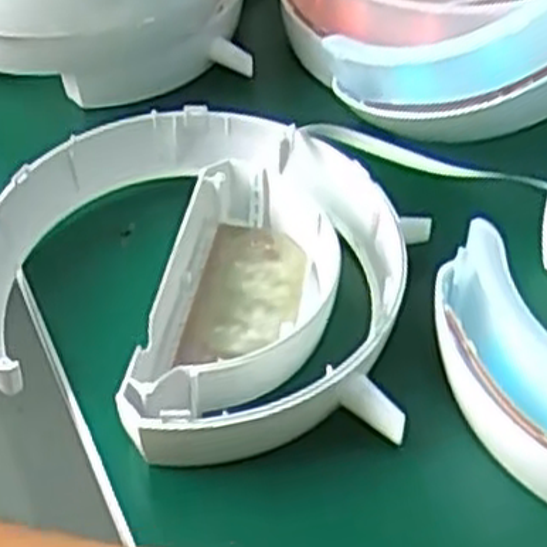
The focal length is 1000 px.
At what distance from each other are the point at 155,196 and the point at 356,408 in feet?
0.473

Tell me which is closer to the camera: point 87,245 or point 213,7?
point 87,245

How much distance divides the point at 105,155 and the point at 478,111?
0.150 meters

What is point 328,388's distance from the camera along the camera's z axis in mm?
315

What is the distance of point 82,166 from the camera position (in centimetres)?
39.7

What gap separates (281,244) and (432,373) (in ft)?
0.260

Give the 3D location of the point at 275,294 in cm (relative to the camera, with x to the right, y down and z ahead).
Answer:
(0.1, 0.7, 36.6)

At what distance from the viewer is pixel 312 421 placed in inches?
12.65

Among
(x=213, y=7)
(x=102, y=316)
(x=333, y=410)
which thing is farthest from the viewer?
(x=213, y=7)

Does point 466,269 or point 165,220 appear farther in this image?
point 165,220

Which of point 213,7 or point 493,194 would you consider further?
point 213,7

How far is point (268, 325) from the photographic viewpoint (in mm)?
359

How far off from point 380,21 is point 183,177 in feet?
0.401

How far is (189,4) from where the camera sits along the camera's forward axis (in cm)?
44.4

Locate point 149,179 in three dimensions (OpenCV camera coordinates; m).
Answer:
(-0.052, -0.039, 0.415)

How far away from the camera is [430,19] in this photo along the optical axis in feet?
1.431

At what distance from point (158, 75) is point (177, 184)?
71 mm

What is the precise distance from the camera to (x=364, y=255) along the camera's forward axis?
38.8cm

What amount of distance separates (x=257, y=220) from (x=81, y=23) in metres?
0.113

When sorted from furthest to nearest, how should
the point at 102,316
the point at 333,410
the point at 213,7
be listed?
the point at 213,7
the point at 102,316
the point at 333,410

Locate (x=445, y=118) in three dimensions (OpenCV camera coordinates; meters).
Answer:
(0.069, -0.063, 0.409)

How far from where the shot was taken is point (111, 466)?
33.4cm

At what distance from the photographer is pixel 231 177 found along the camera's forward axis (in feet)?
1.285
